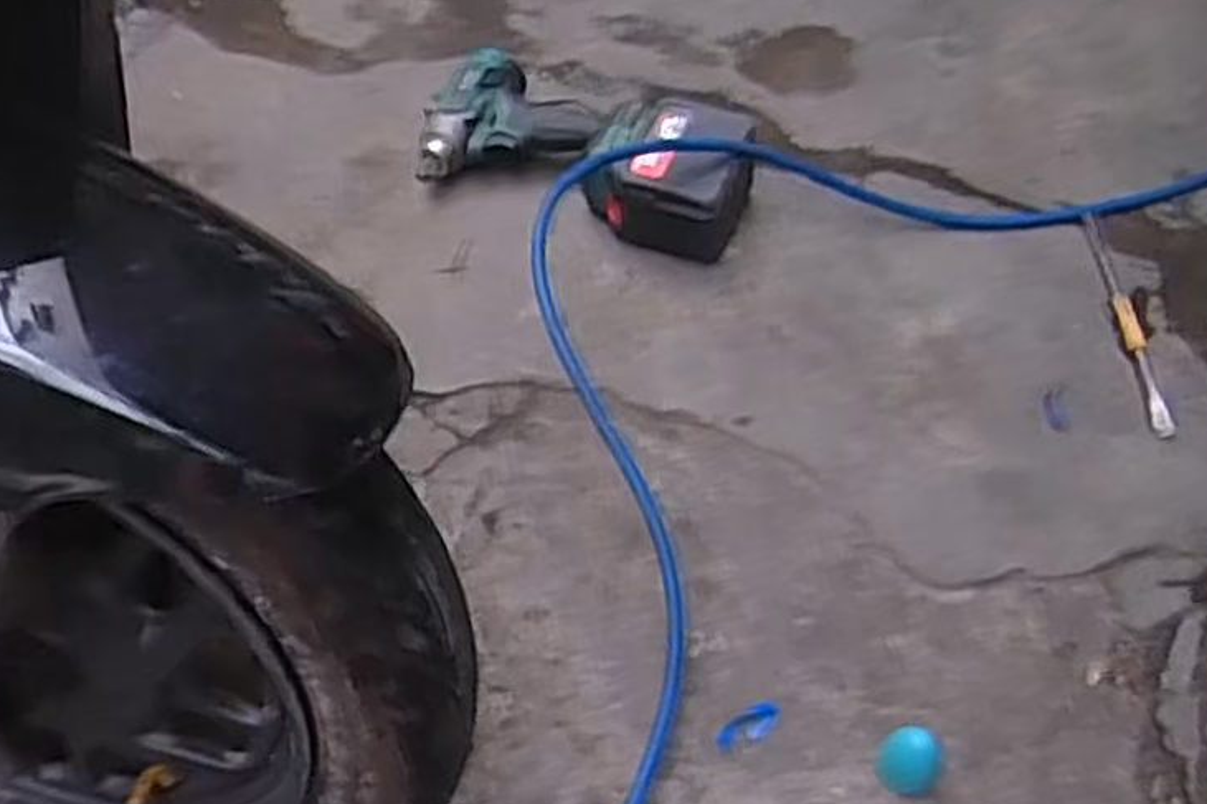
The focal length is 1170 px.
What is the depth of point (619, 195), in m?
0.984
